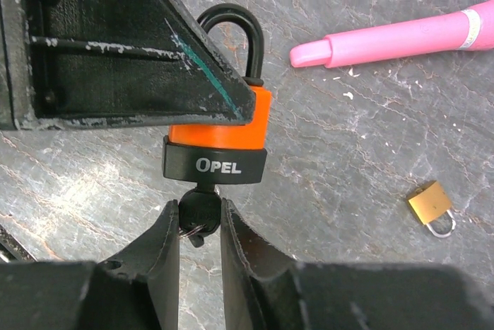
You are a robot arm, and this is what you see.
Q: Pushing the yellow lock from its left side in the image, would it travel toward the edge or the middle of the photo?
A: the edge
Q: Mirror this picture across its horizontal midline: is the yellow lock now left or right of centre?
A: right
